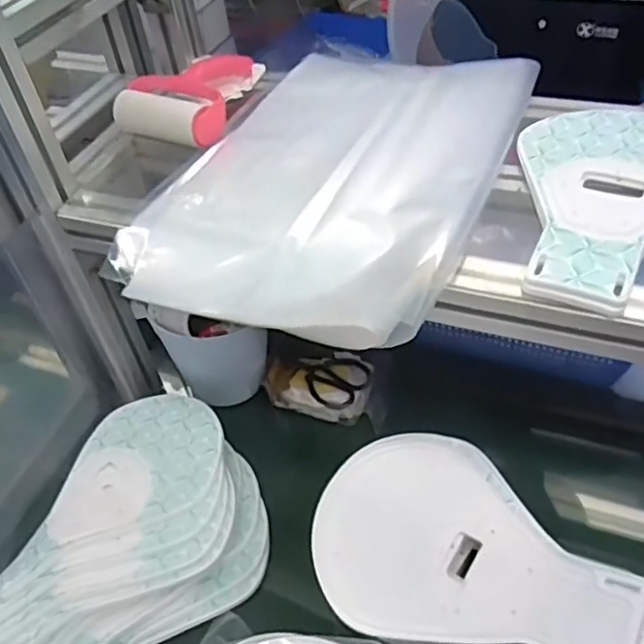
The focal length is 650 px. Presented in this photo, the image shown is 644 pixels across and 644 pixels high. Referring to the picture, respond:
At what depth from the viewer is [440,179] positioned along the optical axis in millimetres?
544

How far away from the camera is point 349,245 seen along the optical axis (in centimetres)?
51.0

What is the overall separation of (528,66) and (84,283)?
0.508 m

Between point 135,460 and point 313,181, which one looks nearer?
point 313,181

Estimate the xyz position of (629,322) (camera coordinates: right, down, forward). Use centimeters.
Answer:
(21.4, 0.0, 45.0)

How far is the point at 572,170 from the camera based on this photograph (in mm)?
549

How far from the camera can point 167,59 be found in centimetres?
74.6

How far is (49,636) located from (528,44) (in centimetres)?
110.6

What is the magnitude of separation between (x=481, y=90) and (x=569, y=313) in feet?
0.956

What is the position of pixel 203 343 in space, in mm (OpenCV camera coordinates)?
(-140, 26, 761)

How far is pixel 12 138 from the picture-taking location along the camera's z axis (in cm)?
54.2

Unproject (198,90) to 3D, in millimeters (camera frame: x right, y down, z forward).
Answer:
(-124, -232, 650)

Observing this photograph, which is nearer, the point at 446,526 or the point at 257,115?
the point at 446,526

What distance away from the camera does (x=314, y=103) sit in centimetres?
65.6

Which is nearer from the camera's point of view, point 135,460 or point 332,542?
point 332,542

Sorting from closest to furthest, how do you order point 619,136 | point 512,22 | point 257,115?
point 619,136 < point 257,115 < point 512,22

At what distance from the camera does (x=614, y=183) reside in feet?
1.761

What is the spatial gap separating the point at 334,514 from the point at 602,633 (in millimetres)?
219

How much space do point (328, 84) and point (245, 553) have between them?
49.2 cm

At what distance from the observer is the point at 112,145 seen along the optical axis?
658mm

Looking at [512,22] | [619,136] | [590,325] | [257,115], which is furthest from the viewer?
[512,22]

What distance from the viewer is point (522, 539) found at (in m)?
0.537

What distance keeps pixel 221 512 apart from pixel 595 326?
392mm
